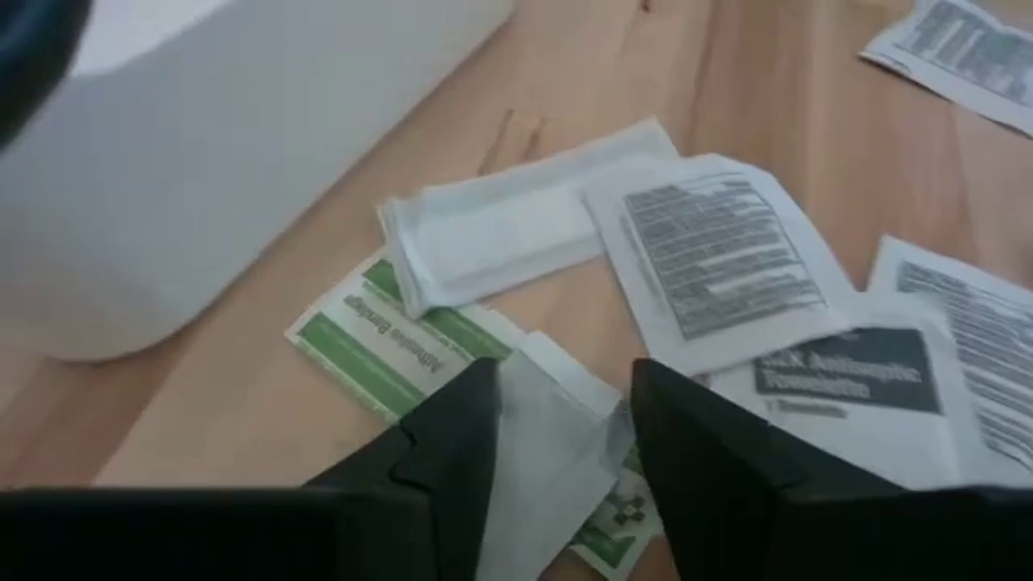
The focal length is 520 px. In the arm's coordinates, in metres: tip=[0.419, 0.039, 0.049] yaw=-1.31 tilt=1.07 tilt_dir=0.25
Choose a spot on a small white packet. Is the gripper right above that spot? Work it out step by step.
Small white packet: at (549, 444)
Where the gripper would land: (568, 386)
Gap right in the picture ≈ -0.004 m
Gap up in the picture ≈ -0.012 m
Picture right, in the arm's axes = (cos(yaw), sin(yaw)) = (cos(-1.31), sin(-1.31)) = (0.258, -0.966)
Picture up, in the arm's axes = (-sin(yaw), cos(yaw)) = (0.966, 0.258)
Move = gap right × picture right + gap up × picture up = -0.004 × (0.258, -0.966) + (-0.012) × (0.966, 0.258) = (-0.013, 0.001) m
New position = tip + move = (0.419, 0.039) + (-0.013, 0.001) = (0.406, 0.040) m
Length of the move = √((-0.013)² + 0.001²) = 0.013 m
Lined up (within 0.02 m)? 0.013 < 0.02, so yes
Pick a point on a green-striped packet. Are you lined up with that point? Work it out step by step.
Green-striped packet: at (380, 339)
Where the gripper would land: (568, 386)
Gap right in the picture ≈ -0.041 m
Gap up in the picture ≈ 0.009 m
Picture right, in the arm's axes = (cos(yaw), sin(yaw)) = (cos(-1.31), sin(-1.31)) = (0.258, -0.966)
Picture up, in the arm's axes = (-sin(yaw), cos(yaw)) = (0.966, 0.258)
Move = gap right × picture right + gap up × picture up = -0.041 × (0.258, -0.966) + 0.009 × (0.966, 0.258) = (-0.002, 0.042) m
New position = tip + move = (0.419, 0.039) + (-0.002, 0.042) = (0.417, 0.081) m
Length of the move = √((-0.002)² + 0.042²) = 0.042 m
Lined up (within 0.02 m)? 0.042 ≥ 0.02, so no
